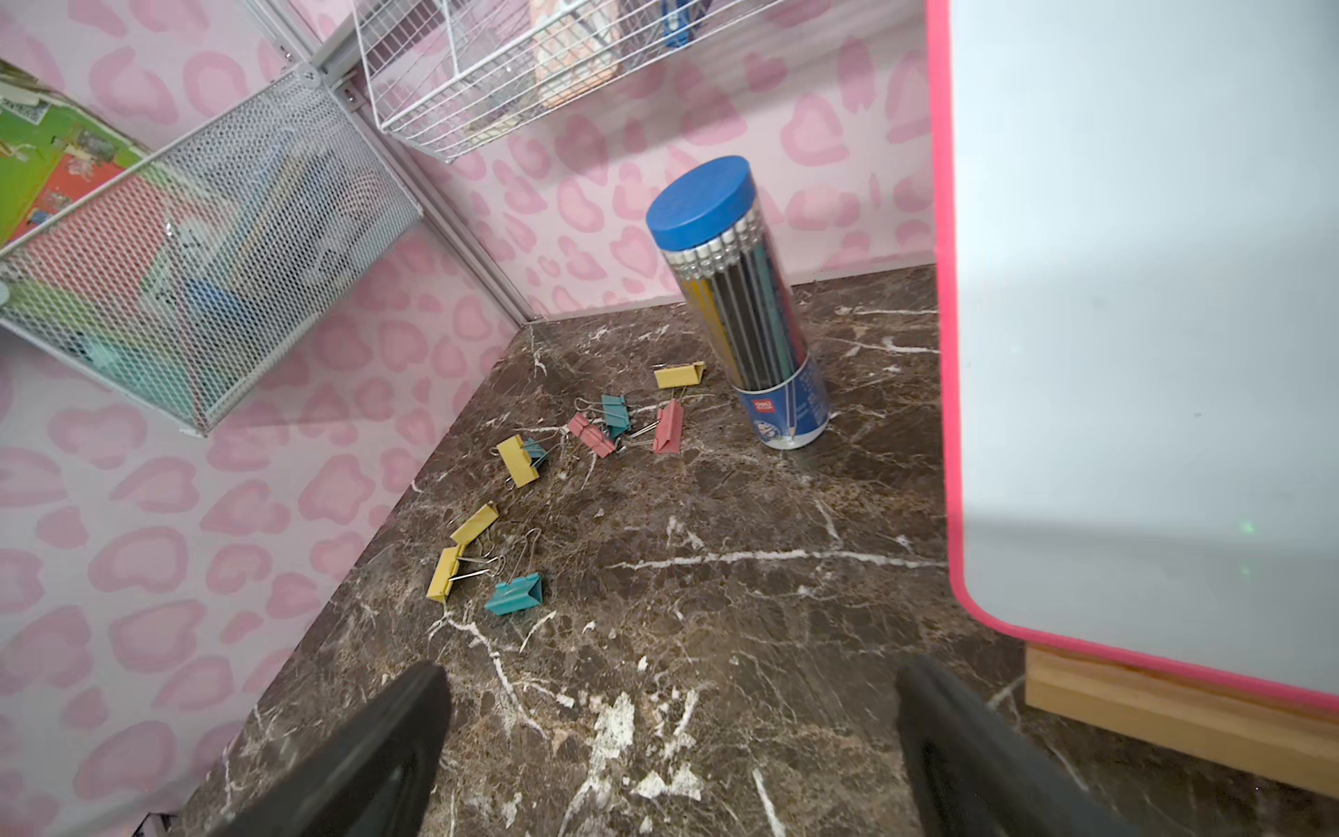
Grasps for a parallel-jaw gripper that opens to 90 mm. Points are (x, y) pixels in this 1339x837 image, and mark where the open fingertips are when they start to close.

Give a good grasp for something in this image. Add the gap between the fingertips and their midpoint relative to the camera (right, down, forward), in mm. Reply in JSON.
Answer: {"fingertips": [[515, 621], [525, 569]], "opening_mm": 46, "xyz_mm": [-133, 151, 434]}

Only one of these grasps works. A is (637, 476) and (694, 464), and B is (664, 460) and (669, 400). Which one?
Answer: B

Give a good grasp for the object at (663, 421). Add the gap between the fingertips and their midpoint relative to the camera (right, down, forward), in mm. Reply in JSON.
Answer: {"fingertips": [[649, 434], [689, 423]], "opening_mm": 46, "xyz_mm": [4, 8, 473]}

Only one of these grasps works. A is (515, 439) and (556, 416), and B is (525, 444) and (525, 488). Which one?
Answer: B

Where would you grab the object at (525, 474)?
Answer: [[503, 474], [547, 447]]

